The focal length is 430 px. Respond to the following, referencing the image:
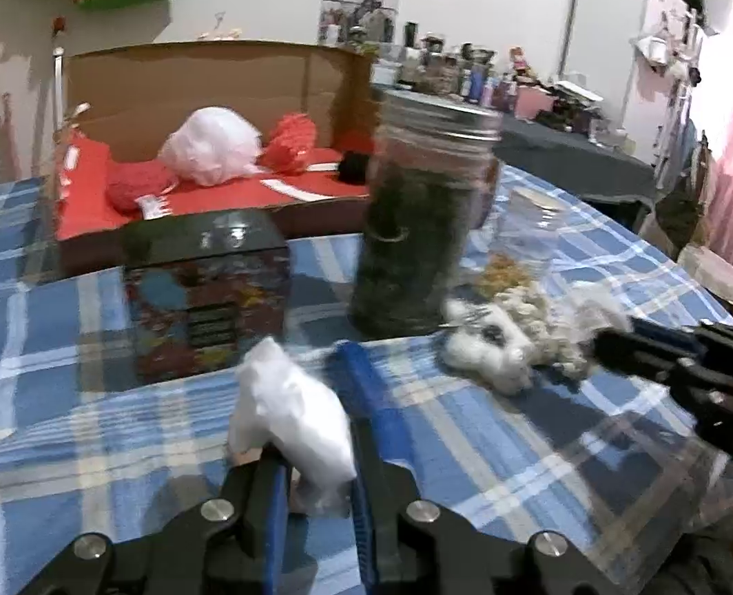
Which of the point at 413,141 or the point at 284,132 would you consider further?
the point at 284,132

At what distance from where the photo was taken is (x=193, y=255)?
14.6cm

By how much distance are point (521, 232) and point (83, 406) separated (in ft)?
0.842

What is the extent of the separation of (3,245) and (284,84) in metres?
0.364

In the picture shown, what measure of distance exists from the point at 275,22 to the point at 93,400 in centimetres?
134.3

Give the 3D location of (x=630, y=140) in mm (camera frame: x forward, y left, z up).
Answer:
(1470, -1144, 679)

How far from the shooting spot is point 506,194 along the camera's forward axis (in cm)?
52.8

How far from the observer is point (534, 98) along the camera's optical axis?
1.445 m

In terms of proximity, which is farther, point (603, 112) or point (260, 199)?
point (603, 112)

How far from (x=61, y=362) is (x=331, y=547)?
152 mm

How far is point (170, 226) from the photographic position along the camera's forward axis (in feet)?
0.531

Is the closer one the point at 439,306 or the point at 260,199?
the point at 439,306

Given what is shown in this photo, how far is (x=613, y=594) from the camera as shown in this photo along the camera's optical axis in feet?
0.164

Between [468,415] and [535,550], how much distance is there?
0.132 meters

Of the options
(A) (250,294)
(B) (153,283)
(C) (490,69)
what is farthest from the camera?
(C) (490,69)

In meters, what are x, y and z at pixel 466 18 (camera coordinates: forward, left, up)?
(1.426, -0.440, 1.138)

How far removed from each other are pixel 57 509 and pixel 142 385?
70mm

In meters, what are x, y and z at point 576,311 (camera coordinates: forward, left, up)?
(0.193, -0.105, -0.006)

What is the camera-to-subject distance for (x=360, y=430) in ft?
0.353

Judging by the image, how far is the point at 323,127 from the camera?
525 mm

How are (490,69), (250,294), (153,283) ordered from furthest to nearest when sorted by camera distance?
(490,69) → (250,294) → (153,283)

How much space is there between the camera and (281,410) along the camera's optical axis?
92 mm

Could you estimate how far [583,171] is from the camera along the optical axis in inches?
46.15
